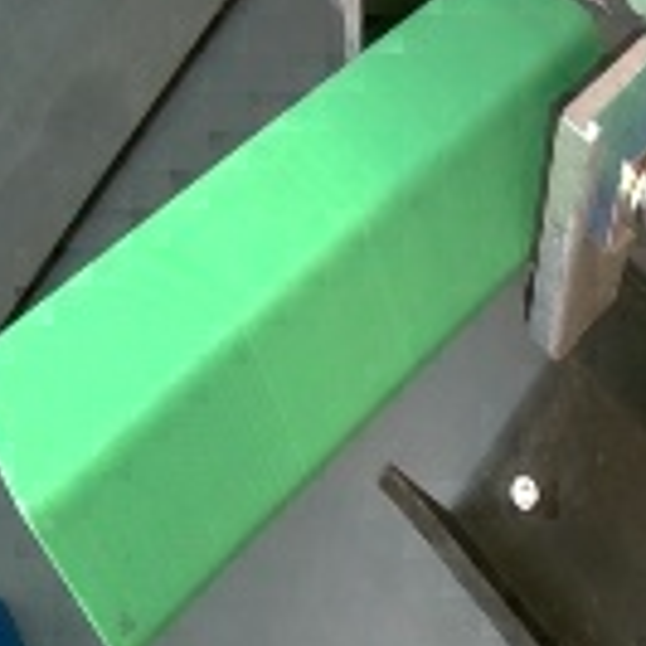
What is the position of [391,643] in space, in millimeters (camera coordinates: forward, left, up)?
(311, -28, -100)

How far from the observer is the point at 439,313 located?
0.446ft

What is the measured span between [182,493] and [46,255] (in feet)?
1.188

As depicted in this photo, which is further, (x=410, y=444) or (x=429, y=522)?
(x=410, y=444)

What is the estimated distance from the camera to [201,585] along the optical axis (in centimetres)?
12.4

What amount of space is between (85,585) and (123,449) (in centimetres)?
1.7

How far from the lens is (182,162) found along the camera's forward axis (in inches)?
17.06

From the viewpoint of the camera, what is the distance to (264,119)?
16.37 inches

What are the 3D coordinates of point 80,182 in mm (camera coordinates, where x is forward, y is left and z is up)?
(445, 132, 58)

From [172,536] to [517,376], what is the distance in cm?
22.6

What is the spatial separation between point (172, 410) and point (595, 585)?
0.710 ft

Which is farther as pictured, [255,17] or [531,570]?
[255,17]

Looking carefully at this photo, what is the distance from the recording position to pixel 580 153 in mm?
114

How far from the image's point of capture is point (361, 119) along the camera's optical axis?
5.14 inches

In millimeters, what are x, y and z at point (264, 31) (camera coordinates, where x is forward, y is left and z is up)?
(432, 31, 120)

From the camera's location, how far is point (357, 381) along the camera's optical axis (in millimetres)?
129

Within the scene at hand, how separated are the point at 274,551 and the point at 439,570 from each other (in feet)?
0.257

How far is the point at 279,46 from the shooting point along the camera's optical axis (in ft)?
1.393

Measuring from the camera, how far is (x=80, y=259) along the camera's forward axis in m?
0.448

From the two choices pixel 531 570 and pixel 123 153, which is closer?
pixel 531 570

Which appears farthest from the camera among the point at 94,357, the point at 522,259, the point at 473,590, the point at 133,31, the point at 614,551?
the point at 133,31

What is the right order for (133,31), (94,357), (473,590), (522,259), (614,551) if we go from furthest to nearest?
1. (133,31)
2. (614,551)
3. (473,590)
4. (522,259)
5. (94,357)

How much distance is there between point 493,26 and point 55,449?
0.091 m
